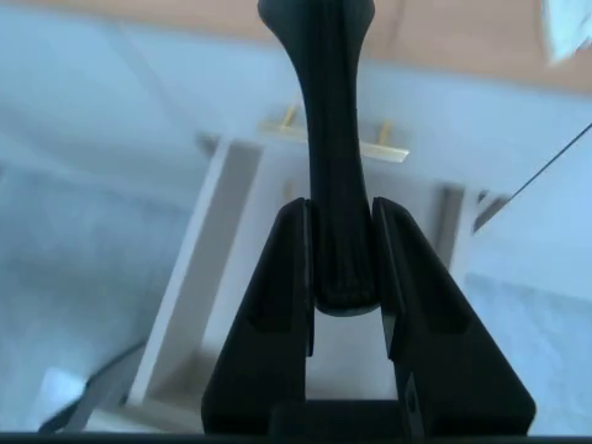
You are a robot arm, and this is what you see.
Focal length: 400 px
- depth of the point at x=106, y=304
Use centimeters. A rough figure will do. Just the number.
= 108
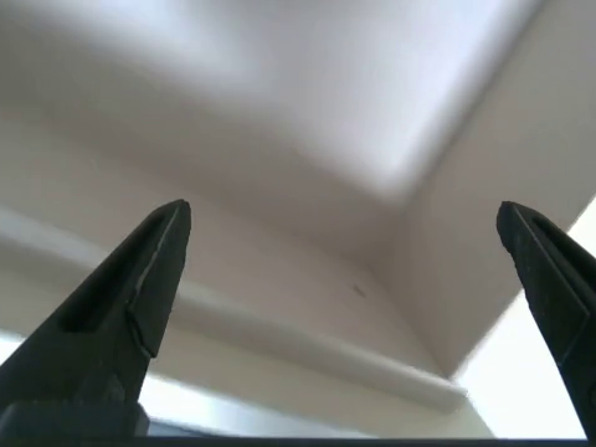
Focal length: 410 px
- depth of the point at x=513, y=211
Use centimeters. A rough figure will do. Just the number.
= 12
